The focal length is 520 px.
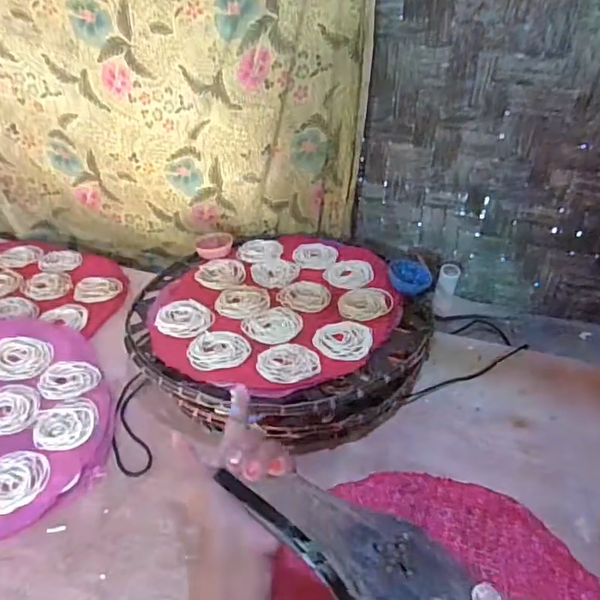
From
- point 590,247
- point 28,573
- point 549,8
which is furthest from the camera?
point 590,247

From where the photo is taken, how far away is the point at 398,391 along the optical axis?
639 mm

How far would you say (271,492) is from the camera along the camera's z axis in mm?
402

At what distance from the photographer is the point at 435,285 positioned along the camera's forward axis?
3.086ft

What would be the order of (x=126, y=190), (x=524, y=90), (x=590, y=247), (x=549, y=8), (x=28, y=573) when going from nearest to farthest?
(x=28, y=573) → (x=549, y=8) → (x=524, y=90) → (x=590, y=247) → (x=126, y=190)

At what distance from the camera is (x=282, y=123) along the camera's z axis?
80.7cm

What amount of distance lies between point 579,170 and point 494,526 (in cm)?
53.5

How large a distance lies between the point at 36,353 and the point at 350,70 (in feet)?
1.973

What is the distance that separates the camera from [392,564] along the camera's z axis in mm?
352

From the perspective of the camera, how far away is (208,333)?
0.676 metres

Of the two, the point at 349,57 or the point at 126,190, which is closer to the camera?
the point at 349,57

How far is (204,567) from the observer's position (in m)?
0.396

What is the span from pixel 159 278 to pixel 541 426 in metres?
0.569

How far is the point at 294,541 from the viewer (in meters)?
0.408

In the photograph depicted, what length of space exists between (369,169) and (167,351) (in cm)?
46.7

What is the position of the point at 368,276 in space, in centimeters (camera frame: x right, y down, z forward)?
(10.2, -3.5, 78.4)

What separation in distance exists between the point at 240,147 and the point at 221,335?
12.14 inches

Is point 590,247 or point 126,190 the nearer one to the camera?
point 590,247

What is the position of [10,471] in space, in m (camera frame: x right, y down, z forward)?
(-0.331, 0.197, 0.599)

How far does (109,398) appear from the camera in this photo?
2.265 feet

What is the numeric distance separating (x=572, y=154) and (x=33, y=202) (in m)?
0.954

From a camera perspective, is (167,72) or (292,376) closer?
(292,376)

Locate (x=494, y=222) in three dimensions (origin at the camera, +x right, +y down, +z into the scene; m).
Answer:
(0.326, -0.130, 0.879)
